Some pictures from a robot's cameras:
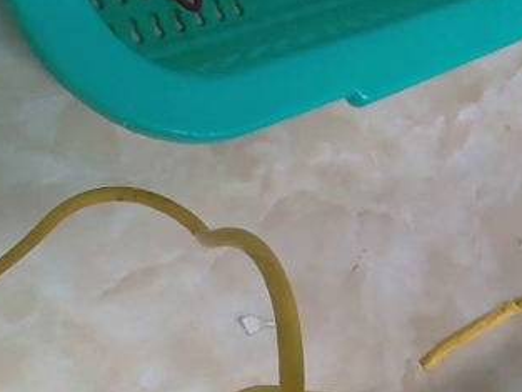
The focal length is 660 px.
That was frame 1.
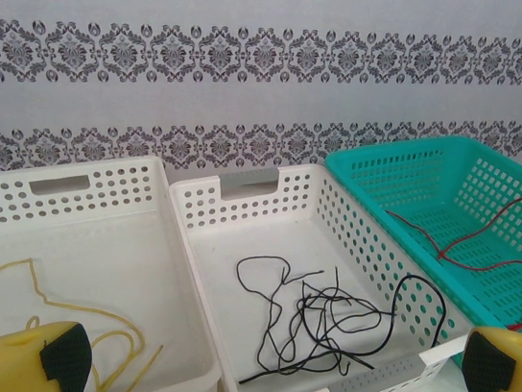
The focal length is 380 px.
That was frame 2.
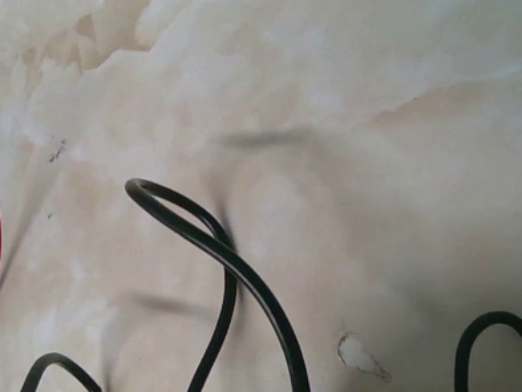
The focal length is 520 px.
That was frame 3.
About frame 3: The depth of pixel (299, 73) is 4.5 in.
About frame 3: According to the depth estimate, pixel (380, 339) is 3.5 in from the camera.
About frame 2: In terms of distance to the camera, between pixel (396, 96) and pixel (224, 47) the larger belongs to pixel (396, 96).
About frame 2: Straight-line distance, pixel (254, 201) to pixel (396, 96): 11.0 in.
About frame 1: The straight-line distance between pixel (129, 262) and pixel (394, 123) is 5.3 in.
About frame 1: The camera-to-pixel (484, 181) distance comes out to 12.3 in.
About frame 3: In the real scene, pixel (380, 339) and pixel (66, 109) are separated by 5.2 in, point to point.
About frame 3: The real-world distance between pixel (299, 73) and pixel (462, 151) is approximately 1.7 in.
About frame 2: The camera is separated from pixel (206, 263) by 18.1 in.
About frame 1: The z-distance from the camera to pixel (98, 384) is 8.3 in.
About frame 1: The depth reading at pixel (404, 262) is 11.0 in.
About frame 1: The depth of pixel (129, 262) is 8.7 in.
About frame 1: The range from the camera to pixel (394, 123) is 11.4 in.
